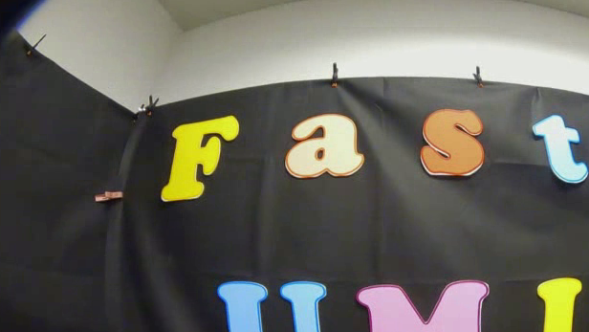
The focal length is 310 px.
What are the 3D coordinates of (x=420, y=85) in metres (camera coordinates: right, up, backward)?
(0.375, 0.309, -0.903)

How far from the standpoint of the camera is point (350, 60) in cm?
122.8

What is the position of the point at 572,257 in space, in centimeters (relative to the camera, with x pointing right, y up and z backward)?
(72.1, -25.8, -53.2)

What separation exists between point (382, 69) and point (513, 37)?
0.70 meters

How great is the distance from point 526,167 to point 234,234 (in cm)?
86.6

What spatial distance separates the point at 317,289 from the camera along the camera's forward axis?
2.385 ft

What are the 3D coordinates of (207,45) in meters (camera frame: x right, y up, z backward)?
(-0.591, 0.825, -1.650)

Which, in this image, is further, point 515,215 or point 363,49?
point 363,49

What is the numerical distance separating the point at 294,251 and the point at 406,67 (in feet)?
2.94

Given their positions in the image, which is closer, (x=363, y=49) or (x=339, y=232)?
(x=339, y=232)

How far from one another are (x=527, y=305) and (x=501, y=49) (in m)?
1.21

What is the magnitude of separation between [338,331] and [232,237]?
41.7 cm

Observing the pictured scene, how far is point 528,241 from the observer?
59.9cm

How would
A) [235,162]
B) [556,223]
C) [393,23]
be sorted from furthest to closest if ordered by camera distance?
1. [393,23]
2. [235,162]
3. [556,223]

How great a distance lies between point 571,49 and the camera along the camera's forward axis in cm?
97.6

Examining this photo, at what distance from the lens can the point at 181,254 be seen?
90.2 cm

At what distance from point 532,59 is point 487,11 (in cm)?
52.1

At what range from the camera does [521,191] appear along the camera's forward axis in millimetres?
661

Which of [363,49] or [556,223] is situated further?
[363,49]

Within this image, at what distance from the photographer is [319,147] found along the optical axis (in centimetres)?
89.6

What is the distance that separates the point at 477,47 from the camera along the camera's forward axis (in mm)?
1093

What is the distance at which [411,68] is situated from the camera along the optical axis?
3.654 feet

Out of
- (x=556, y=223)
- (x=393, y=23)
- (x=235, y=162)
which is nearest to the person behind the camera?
(x=556, y=223)
